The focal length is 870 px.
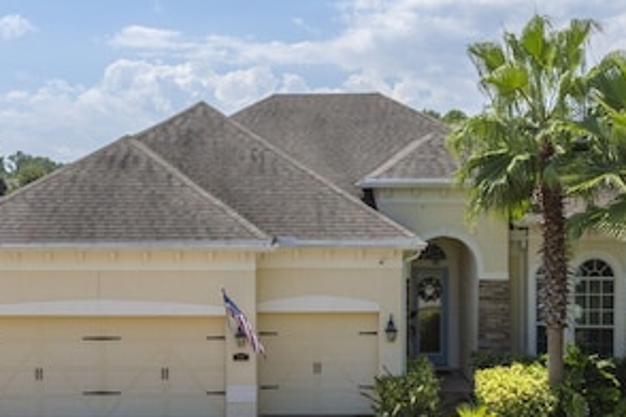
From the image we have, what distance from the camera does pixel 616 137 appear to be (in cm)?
1500

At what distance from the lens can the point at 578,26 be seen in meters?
16.2

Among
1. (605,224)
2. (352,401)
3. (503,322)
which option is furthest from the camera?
(503,322)

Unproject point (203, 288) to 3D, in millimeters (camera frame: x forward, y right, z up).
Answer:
(16716, -2113, -1545)

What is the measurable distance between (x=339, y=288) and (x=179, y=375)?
11.9 ft

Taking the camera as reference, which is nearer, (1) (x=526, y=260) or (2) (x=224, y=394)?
(2) (x=224, y=394)

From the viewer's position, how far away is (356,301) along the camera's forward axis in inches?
693

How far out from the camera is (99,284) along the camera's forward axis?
1664 cm

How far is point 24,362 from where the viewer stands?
1677 centimetres

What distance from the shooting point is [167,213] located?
1710 cm

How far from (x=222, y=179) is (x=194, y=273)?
3.43 m

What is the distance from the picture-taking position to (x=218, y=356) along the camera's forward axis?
16.9 metres

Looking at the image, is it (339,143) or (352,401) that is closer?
(352,401)

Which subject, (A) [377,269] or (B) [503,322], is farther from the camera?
(B) [503,322]

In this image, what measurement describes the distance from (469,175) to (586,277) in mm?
6013

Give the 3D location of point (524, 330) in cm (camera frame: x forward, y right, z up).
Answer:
(2136, 518, -301)

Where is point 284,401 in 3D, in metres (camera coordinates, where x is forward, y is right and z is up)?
(17.60, -0.59, -3.93)

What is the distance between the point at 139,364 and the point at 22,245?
10.5 feet

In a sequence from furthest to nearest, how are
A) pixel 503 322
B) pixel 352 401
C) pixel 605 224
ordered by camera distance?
1. pixel 503 322
2. pixel 352 401
3. pixel 605 224

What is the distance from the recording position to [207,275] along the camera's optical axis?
16734 millimetres

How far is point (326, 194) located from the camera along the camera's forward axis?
18.7 m

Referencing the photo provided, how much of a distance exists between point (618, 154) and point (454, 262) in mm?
8555

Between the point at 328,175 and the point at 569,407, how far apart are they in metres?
9.07
